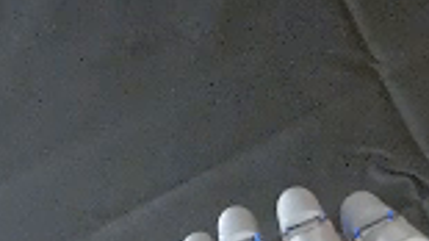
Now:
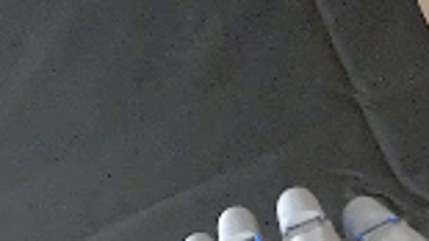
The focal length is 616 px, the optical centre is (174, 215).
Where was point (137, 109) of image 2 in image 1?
[137, 86]
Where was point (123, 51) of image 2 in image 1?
[116, 20]
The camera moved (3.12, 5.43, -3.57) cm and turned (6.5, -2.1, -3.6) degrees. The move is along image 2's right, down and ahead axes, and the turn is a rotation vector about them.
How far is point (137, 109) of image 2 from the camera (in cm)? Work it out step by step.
Match in image 1: (137, 86)
Lens distortion: small, but non-square pixels can throw off triangulation
Depth ≈ 65.1 cm
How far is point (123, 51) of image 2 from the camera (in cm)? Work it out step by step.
Match in image 1: (116, 20)
Lens distortion: small, but non-square pixels can throw off triangulation
Depth ≈ 68.5 cm
